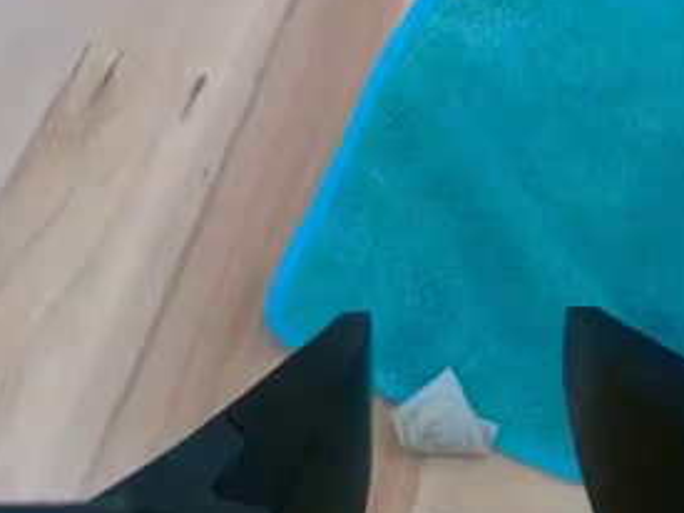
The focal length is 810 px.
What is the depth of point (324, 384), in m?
0.081
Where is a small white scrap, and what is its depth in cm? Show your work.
Location: (443, 414)
Edges: (416, 397), (463, 455)
Apparent span = sqrt((463 - 416)^2 + (455 - 397)^2) = 75 px
Real span ≈ 1.9 cm
Distance from the camera = focal length * real span / apparent span = 810 * 1.9 / 75 = 20.5 cm
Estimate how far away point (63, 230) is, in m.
0.217
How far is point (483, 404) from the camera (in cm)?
20.7
